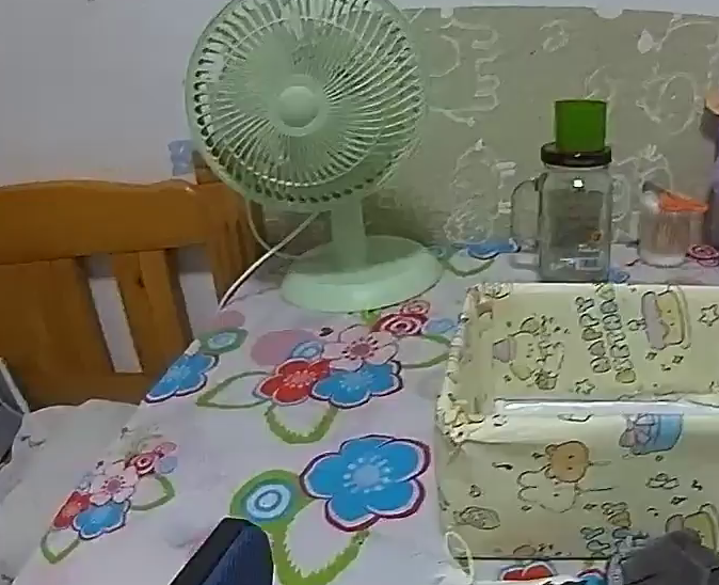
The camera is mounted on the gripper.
distance pixel 193,196 and pixel 74,352
In metres, please. Roughly is fine. 0.36
Estimate the camera's range to pixel 181,440. In metres, please. Roughly is fine. 0.48
Measured from the camera, is pixel 193,196 farther than pixel 74,352? No
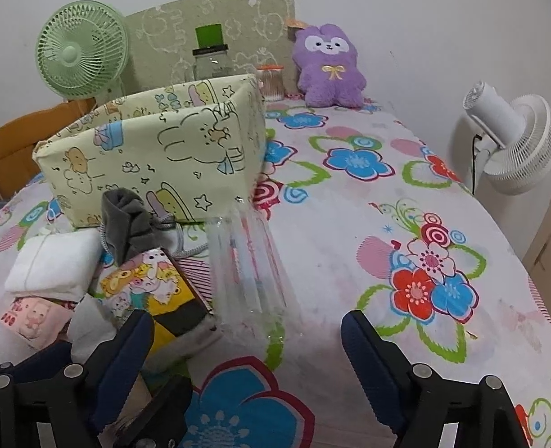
distance pixel 18,236 and pixel 98,338
In metres, please. Roughly is fine. 0.26
Estimate the camera's range to pixel 325,341. In metres, please. Roughly is fine. 0.14
Measured from the camera, is pixel 98,338 farther than pixel 241,214? No
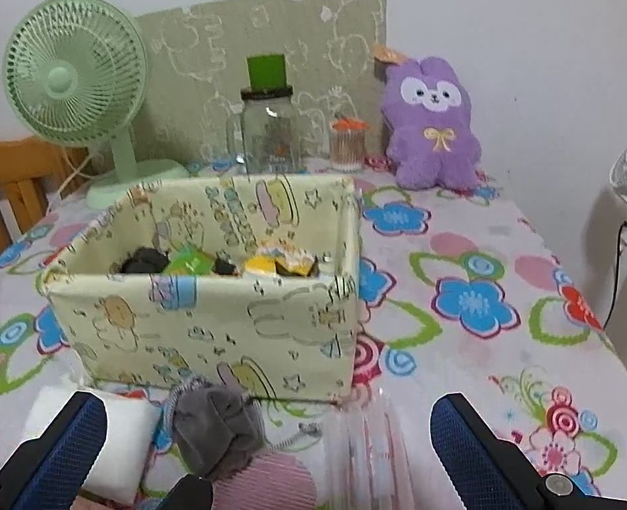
distance pixel 571,498 and pixel 351,86
In metres, please. Roughly is fine. 0.66
Estimate the camera's range to pixel 163,153. In metres, please. Roughly is fine. 0.70
Measured from the camera, is pixel 228,122 farther than pixel 47,440? Yes
